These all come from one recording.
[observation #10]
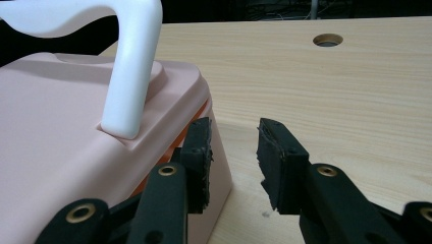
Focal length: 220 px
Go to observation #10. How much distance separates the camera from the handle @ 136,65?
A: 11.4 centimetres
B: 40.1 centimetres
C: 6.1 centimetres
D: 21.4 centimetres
A

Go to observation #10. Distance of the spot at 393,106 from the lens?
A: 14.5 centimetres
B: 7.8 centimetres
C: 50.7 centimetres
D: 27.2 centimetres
D

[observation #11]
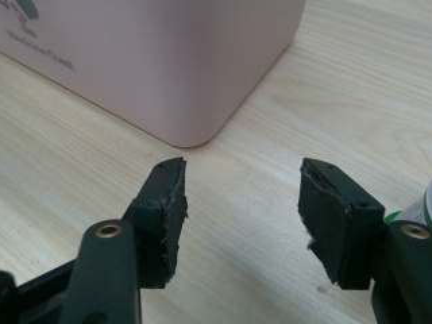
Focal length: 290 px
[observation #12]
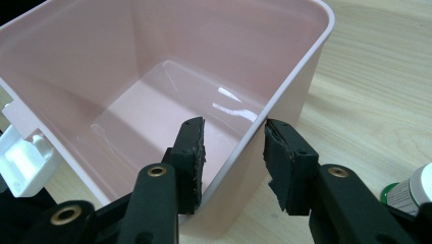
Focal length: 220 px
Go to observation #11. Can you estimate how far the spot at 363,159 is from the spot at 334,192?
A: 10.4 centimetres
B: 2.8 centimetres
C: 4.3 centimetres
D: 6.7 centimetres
A

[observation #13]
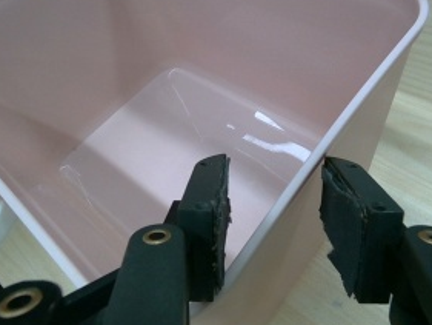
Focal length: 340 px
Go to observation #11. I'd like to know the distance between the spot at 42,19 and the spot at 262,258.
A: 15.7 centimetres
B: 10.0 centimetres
A

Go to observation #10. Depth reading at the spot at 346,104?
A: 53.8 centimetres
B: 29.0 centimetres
B

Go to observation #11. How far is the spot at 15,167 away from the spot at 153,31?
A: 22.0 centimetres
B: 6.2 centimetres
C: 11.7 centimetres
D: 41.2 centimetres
C

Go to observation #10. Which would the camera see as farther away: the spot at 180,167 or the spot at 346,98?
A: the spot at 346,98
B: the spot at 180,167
A

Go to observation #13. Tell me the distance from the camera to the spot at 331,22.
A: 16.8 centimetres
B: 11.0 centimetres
A

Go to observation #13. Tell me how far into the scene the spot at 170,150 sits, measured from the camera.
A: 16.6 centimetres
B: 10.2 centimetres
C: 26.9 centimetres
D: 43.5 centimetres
C

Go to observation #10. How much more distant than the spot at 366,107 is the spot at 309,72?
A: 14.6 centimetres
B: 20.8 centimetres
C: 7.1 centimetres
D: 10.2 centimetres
C

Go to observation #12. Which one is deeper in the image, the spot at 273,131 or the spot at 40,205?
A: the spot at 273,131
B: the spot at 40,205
B

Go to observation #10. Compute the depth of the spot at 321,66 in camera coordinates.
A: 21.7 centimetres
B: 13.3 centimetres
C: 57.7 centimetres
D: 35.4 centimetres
D

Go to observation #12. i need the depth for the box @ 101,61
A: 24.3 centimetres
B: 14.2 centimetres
A

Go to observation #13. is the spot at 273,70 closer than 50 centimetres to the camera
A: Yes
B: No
A

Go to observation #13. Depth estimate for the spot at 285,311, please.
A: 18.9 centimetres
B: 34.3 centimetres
A

